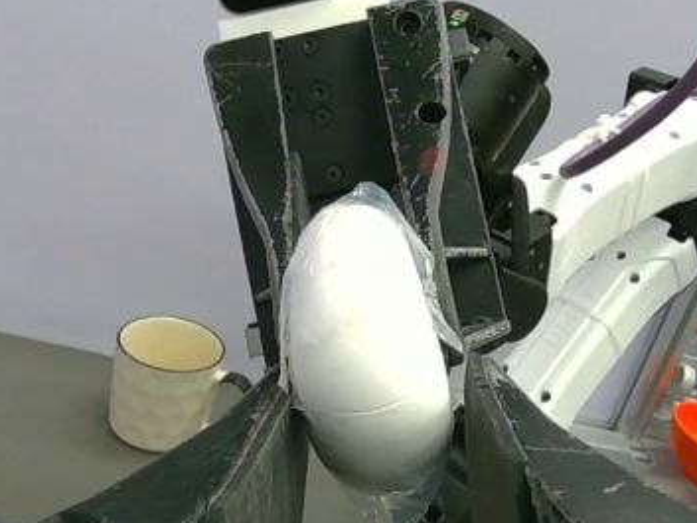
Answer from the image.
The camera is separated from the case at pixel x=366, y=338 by 11.5cm.
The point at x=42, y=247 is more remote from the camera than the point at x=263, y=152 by 59.4cm.
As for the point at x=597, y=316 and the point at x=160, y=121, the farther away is the point at x=160, y=121.
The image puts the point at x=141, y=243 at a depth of 80.1cm.
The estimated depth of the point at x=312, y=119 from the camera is 23.3cm.
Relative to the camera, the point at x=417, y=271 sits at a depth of 13.4cm.
